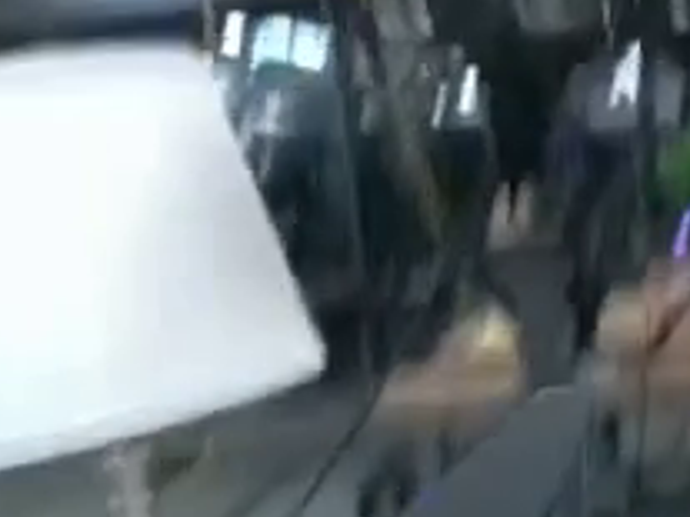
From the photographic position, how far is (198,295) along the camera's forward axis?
0.626 m

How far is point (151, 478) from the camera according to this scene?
0.713 m

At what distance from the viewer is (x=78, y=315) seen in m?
0.607

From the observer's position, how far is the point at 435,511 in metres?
0.076

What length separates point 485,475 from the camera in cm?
8.2

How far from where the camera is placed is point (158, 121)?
2.115ft

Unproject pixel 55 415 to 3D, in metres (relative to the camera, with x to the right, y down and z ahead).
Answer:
(-0.143, 0.080, 0.598)

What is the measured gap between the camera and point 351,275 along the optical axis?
4.834 metres

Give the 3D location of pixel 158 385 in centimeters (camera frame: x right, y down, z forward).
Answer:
(-9.4, 6.7, 60.6)

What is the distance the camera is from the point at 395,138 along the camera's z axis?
15.440 ft

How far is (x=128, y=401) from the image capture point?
0.601m
